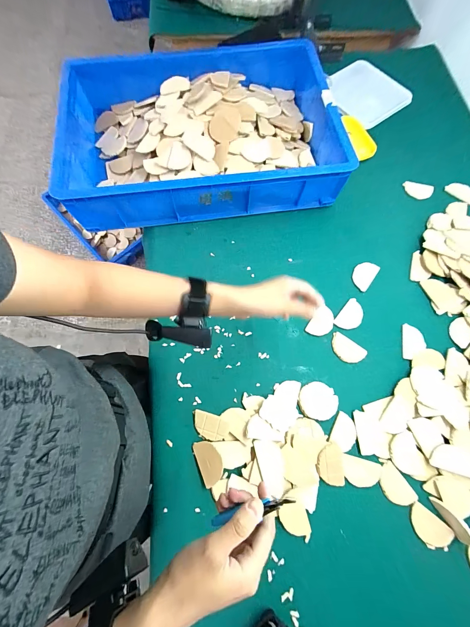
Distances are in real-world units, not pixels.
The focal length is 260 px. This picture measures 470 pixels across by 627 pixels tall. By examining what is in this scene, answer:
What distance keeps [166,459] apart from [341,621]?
355 millimetres

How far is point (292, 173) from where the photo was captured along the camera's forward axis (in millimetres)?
519

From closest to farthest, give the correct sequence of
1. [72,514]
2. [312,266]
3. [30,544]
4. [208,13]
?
[30,544]
[72,514]
[312,266]
[208,13]

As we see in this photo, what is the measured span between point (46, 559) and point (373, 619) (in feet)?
1.657

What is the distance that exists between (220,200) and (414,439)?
23.46 inches

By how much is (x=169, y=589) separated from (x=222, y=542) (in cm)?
5.6

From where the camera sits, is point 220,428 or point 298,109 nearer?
point 220,428

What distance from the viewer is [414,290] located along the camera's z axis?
22.54 inches

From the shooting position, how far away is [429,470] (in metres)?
0.445

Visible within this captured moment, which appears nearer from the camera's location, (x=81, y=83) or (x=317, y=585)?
(x=317, y=585)

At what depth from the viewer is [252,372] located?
0.507 meters

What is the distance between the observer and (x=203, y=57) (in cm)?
65.1

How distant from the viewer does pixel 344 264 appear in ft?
1.918

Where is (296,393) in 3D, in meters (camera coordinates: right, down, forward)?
(0.114, 0.150, 0.488)

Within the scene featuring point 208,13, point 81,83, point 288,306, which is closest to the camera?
point 288,306

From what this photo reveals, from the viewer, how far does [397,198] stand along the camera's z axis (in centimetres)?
65.7

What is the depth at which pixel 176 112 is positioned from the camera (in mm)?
615

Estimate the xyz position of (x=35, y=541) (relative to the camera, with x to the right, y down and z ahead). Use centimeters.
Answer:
(-12.5, 14.2, 16.4)

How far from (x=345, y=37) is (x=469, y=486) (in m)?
1.318

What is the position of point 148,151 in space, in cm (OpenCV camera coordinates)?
(-20.4, -38.2, 61.6)

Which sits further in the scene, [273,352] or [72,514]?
[273,352]

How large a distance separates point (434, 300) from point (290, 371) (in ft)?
1.151

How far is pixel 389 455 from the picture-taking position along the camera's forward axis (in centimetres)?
45.7
